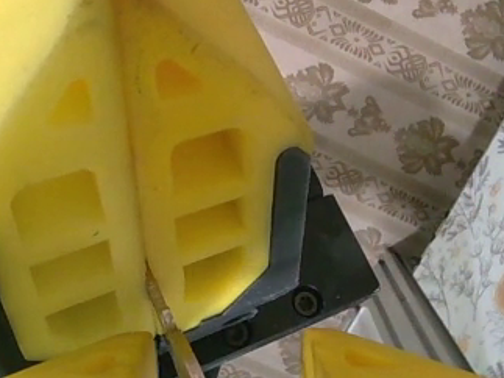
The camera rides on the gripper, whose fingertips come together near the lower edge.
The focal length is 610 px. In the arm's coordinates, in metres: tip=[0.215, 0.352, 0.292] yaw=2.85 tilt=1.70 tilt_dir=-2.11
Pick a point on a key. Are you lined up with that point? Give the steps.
Key: at (161, 313)
Spot straight below the gripper: (229, 360)
Error right in the picture ≈ 0.006 m (as if seen from straight overhead; perspective puts the point's pixel left of the landing spot)
Error up in the picture ≈ -0.007 m (as if seen from straight overhead; perspective puts the point's pixel above the landing spot)
Picture right, in the arm's axes = (cos(yaw), sin(yaw)) = (cos(2.85), sin(2.85)) = (-0.958, 0.287)
Picture up, in the arm's axes = (-sin(yaw), cos(yaw)) = (-0.287, -0.958)
Move = error right * picture right + error up * picture up = 0.006 * (-0.958, 0.287) + (-0.007) * (-0.287, -0.958) = (-0.004, 0.008) m
New position = tip + move = (0.215, 0.352) + (-0.004, 0.008) = (0.211, 0.360) m
Distance to move = sqrt((-0.004)^2 + 0.008^2) = 0.009 m
Lined up (within 0.02 m)? 0.009 < 0.02, so yes
